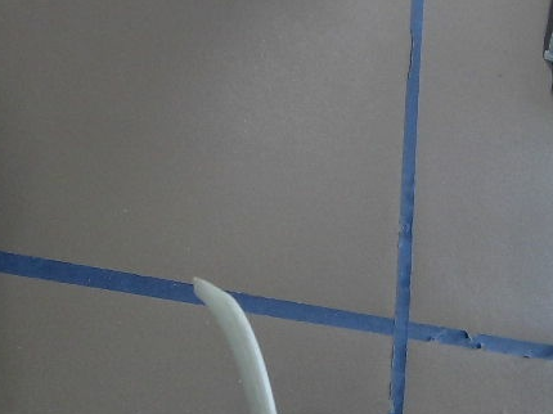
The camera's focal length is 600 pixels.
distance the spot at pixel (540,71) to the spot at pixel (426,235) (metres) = 0.171
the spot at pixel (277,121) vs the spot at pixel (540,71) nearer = spot at pixel (277,121)
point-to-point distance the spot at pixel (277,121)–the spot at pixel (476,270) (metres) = 0.163
